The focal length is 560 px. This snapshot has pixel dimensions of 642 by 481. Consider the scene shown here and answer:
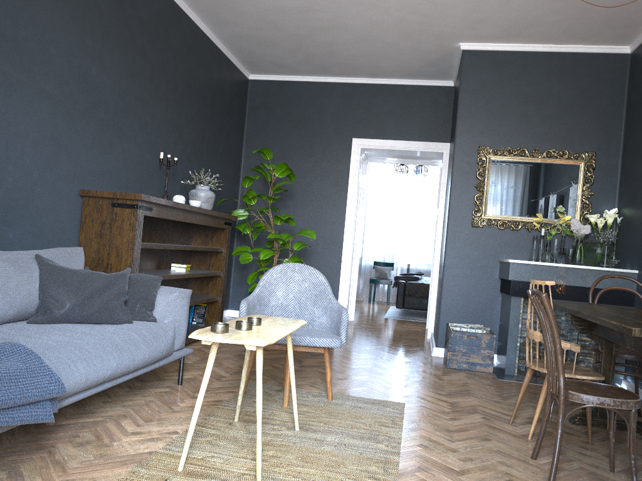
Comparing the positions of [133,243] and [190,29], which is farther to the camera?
[190,29]

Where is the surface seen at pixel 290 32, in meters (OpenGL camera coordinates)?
(-0.30, 2.12, -5.43)

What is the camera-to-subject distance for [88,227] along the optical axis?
3.72 m

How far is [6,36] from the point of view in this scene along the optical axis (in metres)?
2.98

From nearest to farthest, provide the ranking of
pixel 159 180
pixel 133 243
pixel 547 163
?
pixel 133 243, pixel 159 180, pixel 547 163

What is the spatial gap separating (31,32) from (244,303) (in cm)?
196

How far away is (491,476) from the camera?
7.84ft

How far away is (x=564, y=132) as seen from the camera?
16.9 feet

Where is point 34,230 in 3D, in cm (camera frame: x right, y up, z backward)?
(-171, 11, -332)

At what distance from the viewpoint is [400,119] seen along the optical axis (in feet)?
21.5

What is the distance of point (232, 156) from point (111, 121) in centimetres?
258

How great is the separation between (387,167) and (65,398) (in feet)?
30.9

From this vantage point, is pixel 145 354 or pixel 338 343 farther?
pixel 338 343

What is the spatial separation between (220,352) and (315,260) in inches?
94.6

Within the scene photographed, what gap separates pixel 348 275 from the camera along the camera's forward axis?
6614mm

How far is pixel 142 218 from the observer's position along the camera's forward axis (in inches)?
147

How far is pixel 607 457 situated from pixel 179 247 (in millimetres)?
3216

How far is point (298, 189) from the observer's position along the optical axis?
6756mm

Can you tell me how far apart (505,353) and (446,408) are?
153 centimetres

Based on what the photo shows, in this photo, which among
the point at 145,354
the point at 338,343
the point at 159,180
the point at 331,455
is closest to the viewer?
the point at 331,455

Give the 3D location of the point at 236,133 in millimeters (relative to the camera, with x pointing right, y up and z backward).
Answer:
(-1010, 1377, -6611)

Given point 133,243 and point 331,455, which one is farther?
point 133,243

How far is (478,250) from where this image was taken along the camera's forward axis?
17.3 feet
